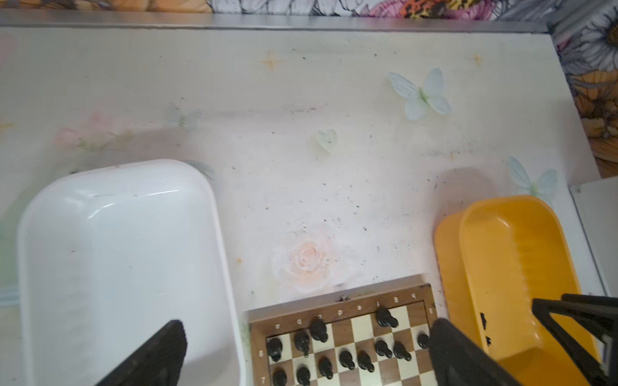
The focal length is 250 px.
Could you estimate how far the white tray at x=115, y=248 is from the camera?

28.4 cm

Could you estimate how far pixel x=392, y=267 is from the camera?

34.9 cm

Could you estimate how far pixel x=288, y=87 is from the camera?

37.2 cm

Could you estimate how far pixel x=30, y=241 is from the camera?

22.2 cm

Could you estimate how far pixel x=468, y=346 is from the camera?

7.7 cm

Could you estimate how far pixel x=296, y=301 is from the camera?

31.5 cm

